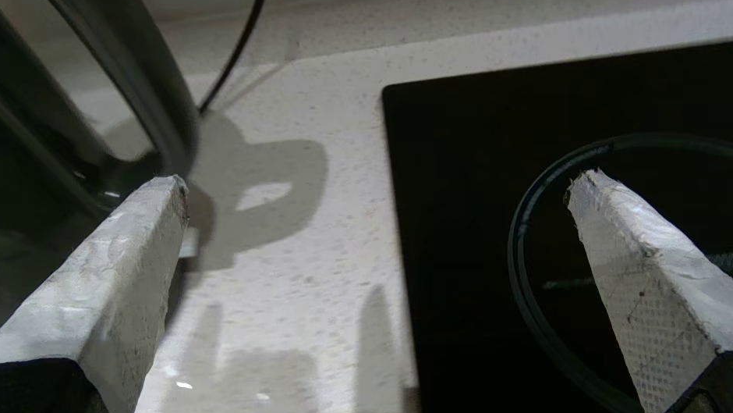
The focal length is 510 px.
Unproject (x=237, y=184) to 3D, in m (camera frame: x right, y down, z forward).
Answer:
(-0.092, -0.015, 0.354)

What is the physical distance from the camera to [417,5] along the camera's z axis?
0.409m

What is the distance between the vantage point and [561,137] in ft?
1.118

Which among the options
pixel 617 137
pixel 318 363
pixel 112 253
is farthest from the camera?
pixel 617 137

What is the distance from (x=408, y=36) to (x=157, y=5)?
0.202m

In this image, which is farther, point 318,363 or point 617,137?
point 617,137

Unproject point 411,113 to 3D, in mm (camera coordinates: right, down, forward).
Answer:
(32, -67, 371)

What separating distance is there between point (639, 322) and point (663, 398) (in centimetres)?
1.4

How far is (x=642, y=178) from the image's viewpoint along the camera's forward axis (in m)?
0.315

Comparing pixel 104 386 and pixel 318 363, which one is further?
pixel 318 363

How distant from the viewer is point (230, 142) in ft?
1.250

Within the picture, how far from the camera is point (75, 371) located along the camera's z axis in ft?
0.233

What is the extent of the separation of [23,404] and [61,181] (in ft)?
0.535

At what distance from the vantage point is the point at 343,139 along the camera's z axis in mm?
368

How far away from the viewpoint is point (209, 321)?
291 mm

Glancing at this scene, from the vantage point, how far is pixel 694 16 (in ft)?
1.312

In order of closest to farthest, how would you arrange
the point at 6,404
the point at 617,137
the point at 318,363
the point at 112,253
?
the point at 6,404 → the point at 112,253 → the point at 318,363 → the point at 617,137

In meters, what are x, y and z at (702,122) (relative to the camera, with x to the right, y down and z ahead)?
(0.214, -0.054, 0.336)

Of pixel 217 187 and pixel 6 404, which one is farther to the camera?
pixel 217 187

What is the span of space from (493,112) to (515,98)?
0.069 feet

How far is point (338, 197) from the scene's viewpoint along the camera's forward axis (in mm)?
337

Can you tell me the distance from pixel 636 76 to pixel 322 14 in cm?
23.7

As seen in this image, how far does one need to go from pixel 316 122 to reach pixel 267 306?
15.3 cm
